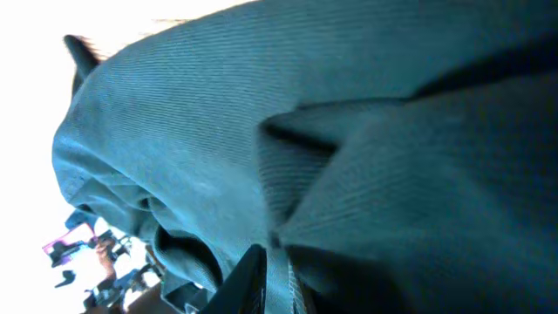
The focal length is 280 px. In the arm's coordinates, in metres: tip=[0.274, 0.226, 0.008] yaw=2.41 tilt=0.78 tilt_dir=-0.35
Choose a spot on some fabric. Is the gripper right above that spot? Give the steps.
Fabric: at (326, 129)
Spot straight below the gripper: (280, 255)
Error right in the picture ≈ 0.004 m
Error up in the picture ≈ 0.048 m
Picture right, in the arm's axes = (cos(yaw), sin(yaw)) = (cos(2.41), sin(2.41)) = (-0.744, 0.668)
Picture up, in the arm's axes = (-sin(yaw), cos(yaw)) = (-0.668, -0.744)
Move = error right · picture right + error up · picture up = 0.004 · (-0.744, 0.668) + 0.048 · (-0.668, -0.744) = (-0.035, -0.033) m
New position = tip + move = (0.274, 0.226) + (-0.035, -0.033) = (0.239, 0.193) m
Length of the move = √((-0.035)² + (-0.033)²) = 0.048 m
Lined up (within 0.02 m)? 0.048 ≥ 0.02, so no
